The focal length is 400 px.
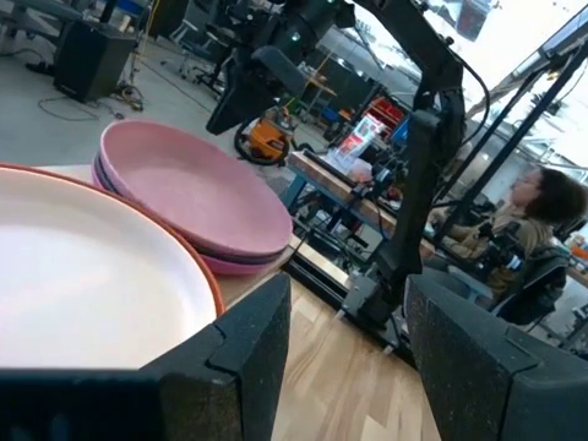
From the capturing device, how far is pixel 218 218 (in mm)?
430

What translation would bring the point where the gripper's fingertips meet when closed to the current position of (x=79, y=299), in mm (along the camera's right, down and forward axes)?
(-151, 29, 145)

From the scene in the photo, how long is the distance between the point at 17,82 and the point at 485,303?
135.73 inches

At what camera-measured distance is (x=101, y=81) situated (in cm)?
336.5

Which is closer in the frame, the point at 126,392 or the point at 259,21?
the point at 126,392

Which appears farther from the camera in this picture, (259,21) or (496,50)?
(496,50)

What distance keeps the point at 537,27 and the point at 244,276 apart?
16.829 feet

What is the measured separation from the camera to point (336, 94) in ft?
16.91

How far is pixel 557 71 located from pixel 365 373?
2.00 metres

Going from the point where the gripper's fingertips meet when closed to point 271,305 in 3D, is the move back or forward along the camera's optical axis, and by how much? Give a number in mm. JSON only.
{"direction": "back", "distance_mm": 26}

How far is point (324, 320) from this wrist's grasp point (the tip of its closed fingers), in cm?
61.6

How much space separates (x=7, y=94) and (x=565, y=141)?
222.48 inches

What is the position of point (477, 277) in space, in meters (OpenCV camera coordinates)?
(0.899, 0.279, 1.889)

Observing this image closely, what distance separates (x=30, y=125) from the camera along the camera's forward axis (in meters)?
2.55

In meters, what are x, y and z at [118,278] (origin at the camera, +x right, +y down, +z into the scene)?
(-0.124, 0.041, 0.286)

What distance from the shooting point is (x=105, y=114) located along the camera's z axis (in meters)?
3.36

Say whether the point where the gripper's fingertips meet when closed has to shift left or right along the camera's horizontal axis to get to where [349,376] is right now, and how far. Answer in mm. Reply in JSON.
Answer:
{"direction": "right", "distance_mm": 69}

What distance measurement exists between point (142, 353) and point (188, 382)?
22.9 cm

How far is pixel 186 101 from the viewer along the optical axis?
194.64 inches

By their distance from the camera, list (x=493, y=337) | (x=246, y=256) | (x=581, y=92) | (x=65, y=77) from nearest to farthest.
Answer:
(x=493, y=337) < (x=246, y=256) < (x=65, y=77) < (x=581, y=92)

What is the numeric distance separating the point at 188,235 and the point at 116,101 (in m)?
3.93

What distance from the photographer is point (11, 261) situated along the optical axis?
9.86 inches

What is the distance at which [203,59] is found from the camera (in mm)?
6193

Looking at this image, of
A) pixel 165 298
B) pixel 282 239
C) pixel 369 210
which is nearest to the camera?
pixel 165 298

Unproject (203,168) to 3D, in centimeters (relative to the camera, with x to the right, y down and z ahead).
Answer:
(-10.3, -6.0, 46.5)

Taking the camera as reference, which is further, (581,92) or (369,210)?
(581,92)

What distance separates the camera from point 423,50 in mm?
495
